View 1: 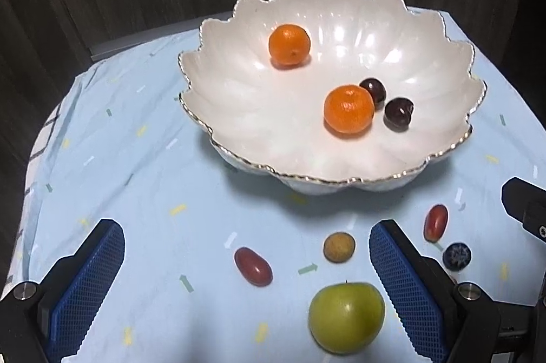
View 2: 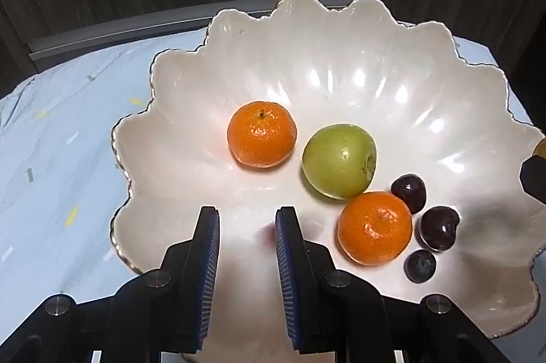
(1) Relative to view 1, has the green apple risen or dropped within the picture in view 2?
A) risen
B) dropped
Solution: A)
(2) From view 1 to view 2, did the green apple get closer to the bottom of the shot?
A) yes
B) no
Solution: B)
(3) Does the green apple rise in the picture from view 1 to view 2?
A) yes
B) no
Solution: A)
